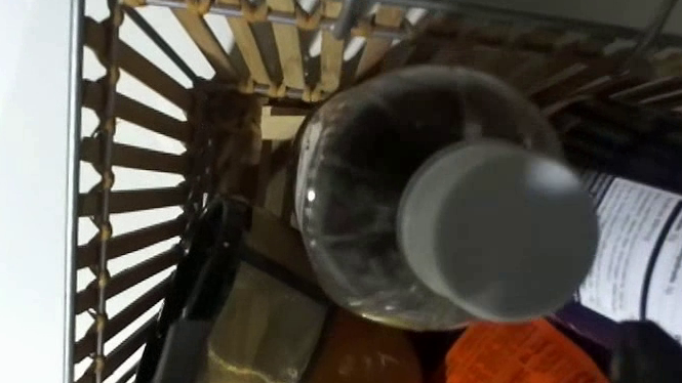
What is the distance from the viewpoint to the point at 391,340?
315 millimetres

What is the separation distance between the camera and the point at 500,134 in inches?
6.59

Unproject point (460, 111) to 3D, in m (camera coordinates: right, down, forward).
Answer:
(0.026, -0.017, 0.171)

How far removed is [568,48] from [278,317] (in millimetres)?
129

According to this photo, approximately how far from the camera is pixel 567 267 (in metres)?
0.142

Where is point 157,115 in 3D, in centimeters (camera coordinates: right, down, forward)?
(-6.9, -2.9, 28.1)

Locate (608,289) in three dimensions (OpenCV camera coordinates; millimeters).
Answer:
(84, 31, 243)

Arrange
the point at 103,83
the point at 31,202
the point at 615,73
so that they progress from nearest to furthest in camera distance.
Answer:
the point at 103,83 → the point at 615,73 → the point at 31,202

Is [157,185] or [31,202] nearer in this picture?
[157,185]

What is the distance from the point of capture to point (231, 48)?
0.927ft

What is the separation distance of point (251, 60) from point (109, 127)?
2.66 inches

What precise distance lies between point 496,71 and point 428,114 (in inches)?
4.37

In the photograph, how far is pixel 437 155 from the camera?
0.505ft

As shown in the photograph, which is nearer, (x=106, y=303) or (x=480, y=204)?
(x=480, y=204)

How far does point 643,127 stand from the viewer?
0.857ft

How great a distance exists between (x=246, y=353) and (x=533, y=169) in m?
0.138

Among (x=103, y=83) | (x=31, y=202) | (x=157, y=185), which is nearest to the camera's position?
(x=103, y=83)

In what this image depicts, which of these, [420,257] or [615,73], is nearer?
[420,257]

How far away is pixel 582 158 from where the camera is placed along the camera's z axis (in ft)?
0.867

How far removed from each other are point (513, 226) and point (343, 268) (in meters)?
0.047

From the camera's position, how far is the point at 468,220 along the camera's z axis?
0.140 meters

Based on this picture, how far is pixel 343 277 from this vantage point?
0.574 feet

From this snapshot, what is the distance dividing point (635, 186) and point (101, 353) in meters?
0.192
